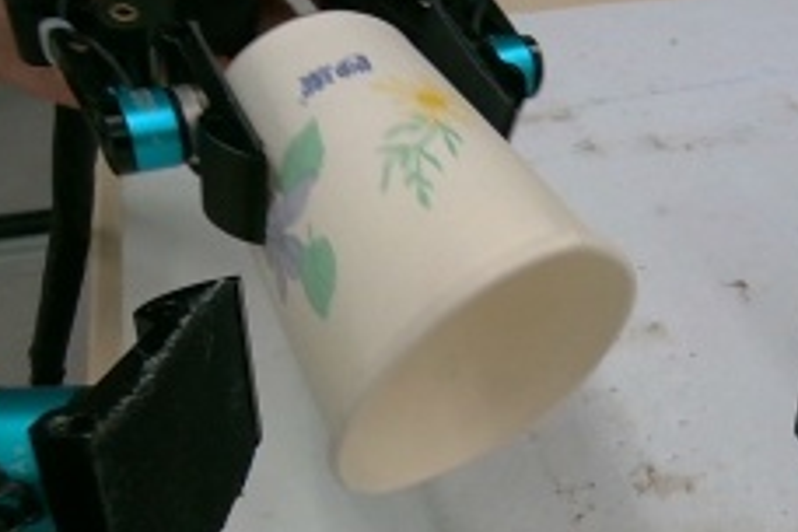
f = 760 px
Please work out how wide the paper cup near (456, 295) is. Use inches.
2.0 in
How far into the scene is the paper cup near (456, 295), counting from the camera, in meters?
0.118 m
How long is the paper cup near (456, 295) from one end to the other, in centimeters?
9.0 cm
